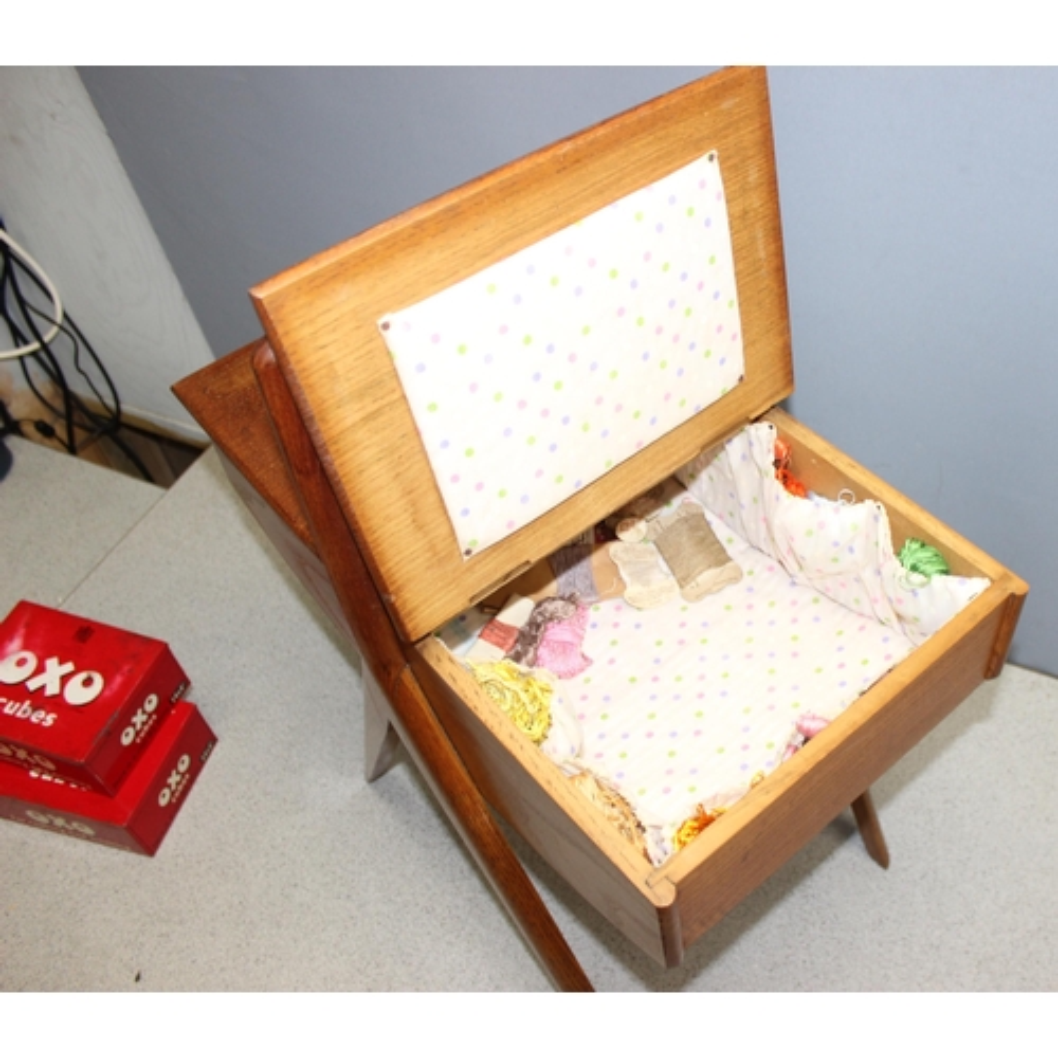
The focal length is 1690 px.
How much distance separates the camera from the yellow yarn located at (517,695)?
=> About 115.4 centimetres.
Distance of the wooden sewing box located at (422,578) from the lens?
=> About 104.1 centimetres.
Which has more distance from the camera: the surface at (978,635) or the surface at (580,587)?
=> The surface at (580,587).
